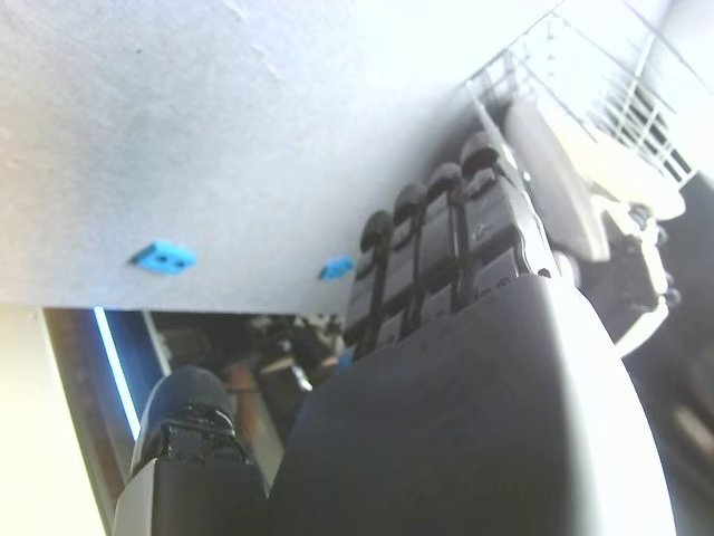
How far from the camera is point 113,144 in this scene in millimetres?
203

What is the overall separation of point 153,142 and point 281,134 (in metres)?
0.080

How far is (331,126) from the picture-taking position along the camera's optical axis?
0.900ft

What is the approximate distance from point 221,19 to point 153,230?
0.165 m

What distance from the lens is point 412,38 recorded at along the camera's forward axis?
0.789 ft

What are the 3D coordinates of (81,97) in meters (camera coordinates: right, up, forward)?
(-0.145, 0.091, 0.173)

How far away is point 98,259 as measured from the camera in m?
0.274

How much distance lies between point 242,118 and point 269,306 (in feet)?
1.068

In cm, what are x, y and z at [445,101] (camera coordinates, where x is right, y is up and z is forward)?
(5.4, 15.7, 31.3)

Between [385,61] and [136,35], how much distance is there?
146mm

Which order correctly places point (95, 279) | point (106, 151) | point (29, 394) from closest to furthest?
point (106, 151)
point (95, 279)
point (29, 394)

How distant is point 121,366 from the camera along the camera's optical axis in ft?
1.717

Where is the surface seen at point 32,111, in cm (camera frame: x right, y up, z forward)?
(-16.4, 8.2, 16.7)

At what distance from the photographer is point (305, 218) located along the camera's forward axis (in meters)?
0.369

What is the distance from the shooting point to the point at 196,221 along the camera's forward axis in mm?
293

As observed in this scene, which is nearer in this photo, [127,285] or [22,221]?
[22,221]

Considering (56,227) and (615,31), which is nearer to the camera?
(56,227)

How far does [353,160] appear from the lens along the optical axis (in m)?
0.322

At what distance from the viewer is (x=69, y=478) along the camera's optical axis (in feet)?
1.333

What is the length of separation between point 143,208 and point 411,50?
21.4 cm

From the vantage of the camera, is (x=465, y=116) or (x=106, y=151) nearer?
(x=106, y=151)

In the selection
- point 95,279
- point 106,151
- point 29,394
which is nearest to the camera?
point 106,151

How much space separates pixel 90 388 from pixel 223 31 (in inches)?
19.58
